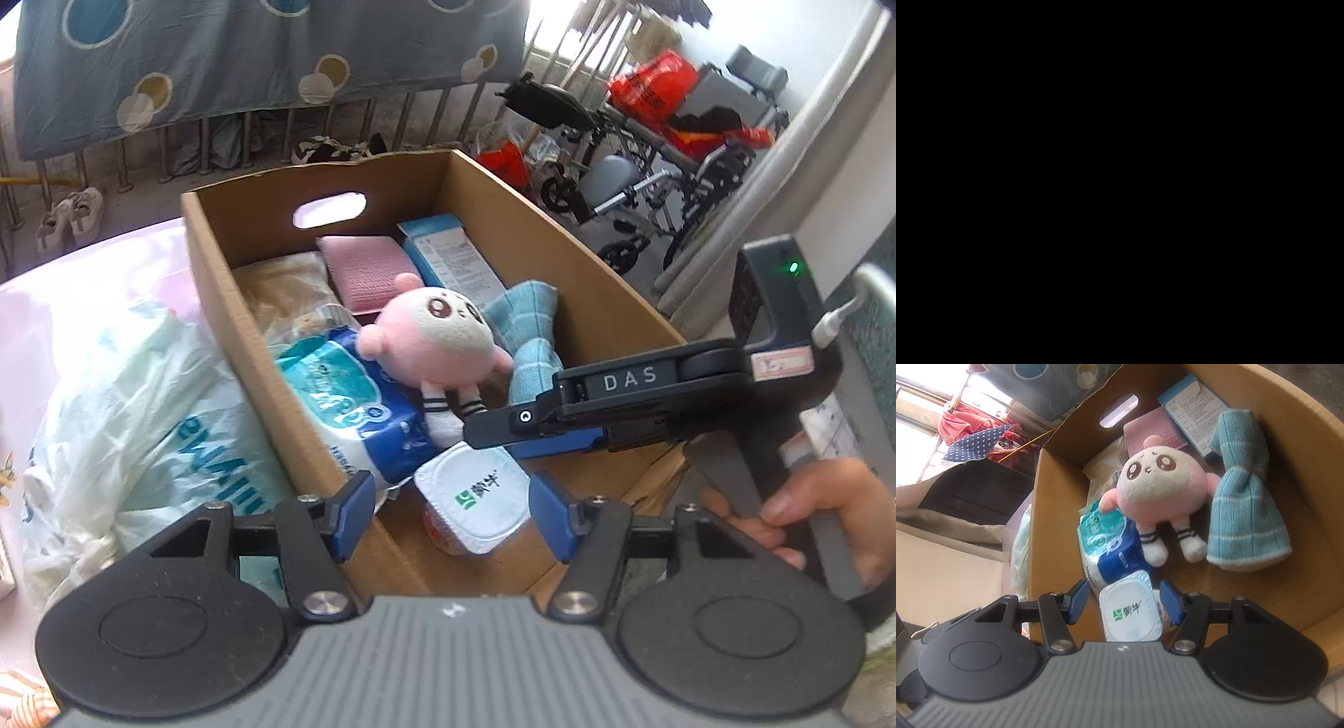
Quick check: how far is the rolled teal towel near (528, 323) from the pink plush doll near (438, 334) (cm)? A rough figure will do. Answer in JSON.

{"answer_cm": 10}

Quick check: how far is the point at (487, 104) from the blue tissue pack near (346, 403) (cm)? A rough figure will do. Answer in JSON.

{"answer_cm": 164}

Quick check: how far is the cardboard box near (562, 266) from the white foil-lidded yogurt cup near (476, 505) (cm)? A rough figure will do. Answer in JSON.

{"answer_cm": 24}

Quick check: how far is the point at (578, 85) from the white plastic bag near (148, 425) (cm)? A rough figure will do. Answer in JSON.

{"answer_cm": 205}

